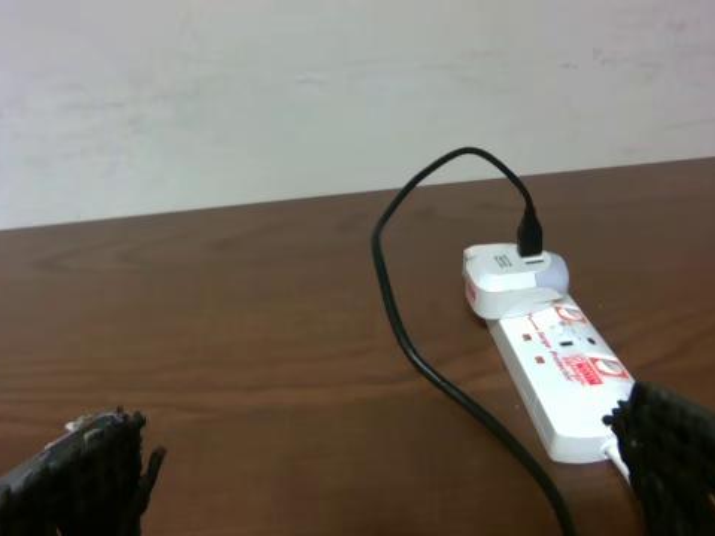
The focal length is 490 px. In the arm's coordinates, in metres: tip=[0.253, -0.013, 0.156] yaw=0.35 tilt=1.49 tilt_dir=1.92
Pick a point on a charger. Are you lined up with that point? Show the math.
Charger: at (501, 280)
Going straight down, the gripper lands: below the picture
Error right in the picture ≈ 0.091 m
Error up in the picture ≈ 0.230 m
Picture right, in the arm's axes = (cos(yaw), sin(yaw)) = (cos(0.35), sin(0.35)) = (0.939, 0.343)
Picture up, in the arm's axes = (-sin(yaw), cos(yaw)) = (-0.343, 0.939)
Move = error right × picture right + error up × picture up = 0.091 × (0.939, 0.343) + 0.230 × (-0.343, 0.939) = (0.007, 0.247) m
Goal = tip + move = (0.253, -0.013) + (0.007, 0.247) = (0.260, 0.234) m
Distance to move = √(0.007² + 0.247²) = 0.247 m
Lined up (within 0.02 m)? 0.247 ≥ 0.02, so no
